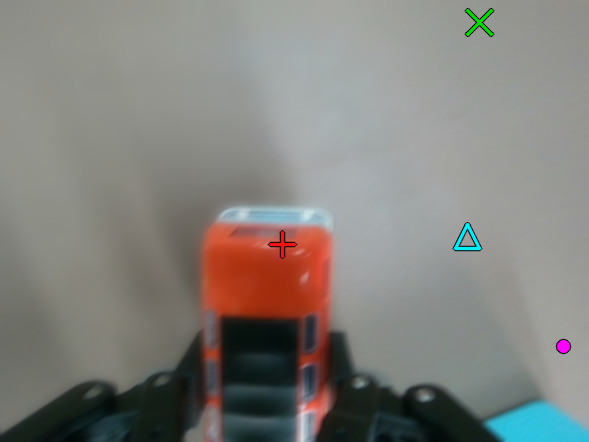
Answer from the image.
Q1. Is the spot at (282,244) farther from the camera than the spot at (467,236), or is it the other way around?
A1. The more distant is the spot at (467,236).

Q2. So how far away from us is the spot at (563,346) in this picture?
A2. 242 mm from the camera.

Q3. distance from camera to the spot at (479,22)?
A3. I'd estimate 211 mm.

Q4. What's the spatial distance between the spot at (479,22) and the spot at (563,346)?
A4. Close to 220 mm.

